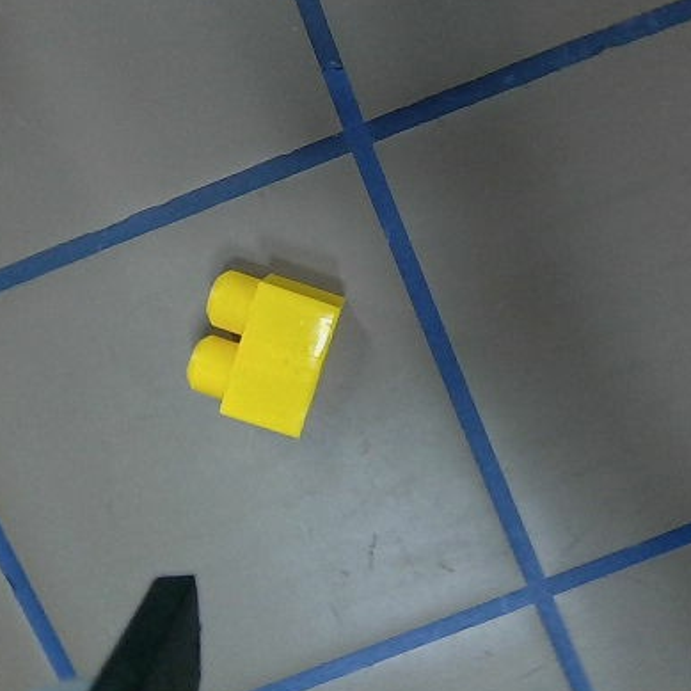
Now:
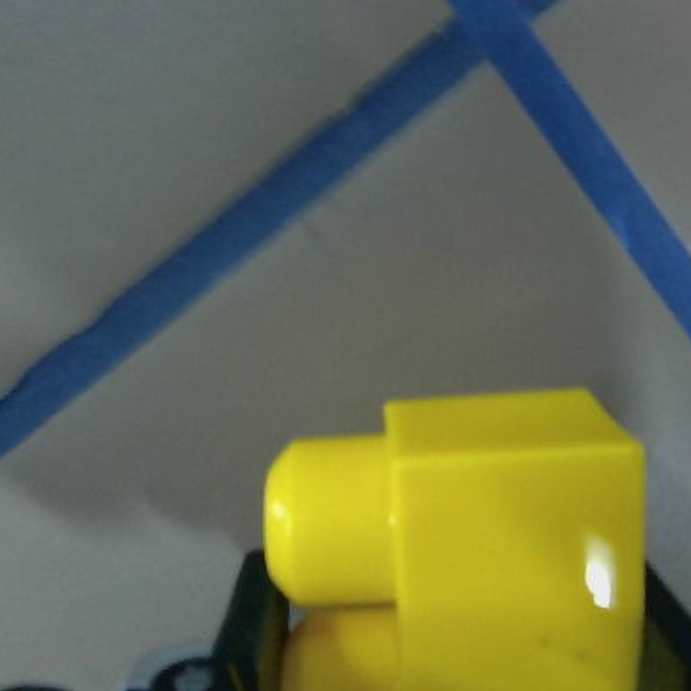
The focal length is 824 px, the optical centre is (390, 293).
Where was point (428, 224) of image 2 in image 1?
[310, 208]
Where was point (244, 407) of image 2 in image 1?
[214, 260]
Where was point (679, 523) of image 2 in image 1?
[385, 372]
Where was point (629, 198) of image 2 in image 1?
[397, 222]
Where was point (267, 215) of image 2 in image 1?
[246, 184]
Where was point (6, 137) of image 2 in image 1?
[156, 124]
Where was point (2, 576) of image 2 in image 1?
[96, 298]
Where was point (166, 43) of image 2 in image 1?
[227, 107]
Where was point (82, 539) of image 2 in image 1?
[133, 293]
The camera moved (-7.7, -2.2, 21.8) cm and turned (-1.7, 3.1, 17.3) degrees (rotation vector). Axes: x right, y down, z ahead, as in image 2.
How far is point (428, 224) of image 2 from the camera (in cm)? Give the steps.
Match in image 1: (310, 208)
Lens distortion: small
Corrected for the turn = (310, 208) rotated by (1.7, -3.1, -17.3) degrees = (239, 218)
Disparity in x = 239 - 428 = -189 px
Pixels from centre = 239 - 390 = -151 px
Depth = (focal length * move right - pixels from centre * move ahead) / disparity = (824 * (-7.7) - (-151) * 21.8) / (-189) = (-6344.8 - (-3291.8)) / (-189) = -3053 / (-189) = 16.2 cm
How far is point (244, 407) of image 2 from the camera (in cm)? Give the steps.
Match in image 1: (214, 260)
Lens distortion: small
Corrected for the turn = (214, 260) rotated by (1.7, -3.1, -17.3) degrees = (162, 297)
Disparity in y = 297 - 407 = -110 px
Pixels from centre = 297 - 293 = 4 px
Depth = (focal length * move down - pixels from centre * move ahead) / disparity = (824 * (-2.2) - 4 * 21.8) / (-110) = (-1812.8 - 87.2) / (-110) = -1900 / (-110) = 17.3 cm
